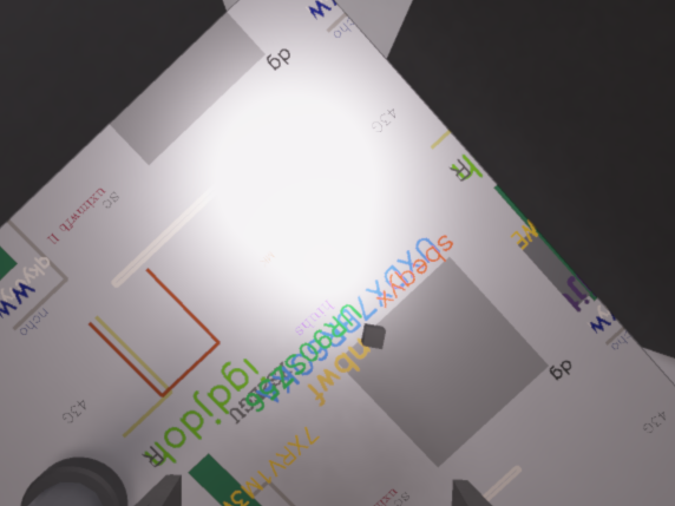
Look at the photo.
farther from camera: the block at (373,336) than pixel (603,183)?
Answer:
No
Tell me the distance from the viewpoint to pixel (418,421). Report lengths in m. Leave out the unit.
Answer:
0.426
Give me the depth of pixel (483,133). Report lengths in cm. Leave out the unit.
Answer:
112.5
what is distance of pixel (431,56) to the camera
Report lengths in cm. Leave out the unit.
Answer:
104.5
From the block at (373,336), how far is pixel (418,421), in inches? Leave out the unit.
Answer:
4.0
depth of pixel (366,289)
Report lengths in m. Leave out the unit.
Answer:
0.418
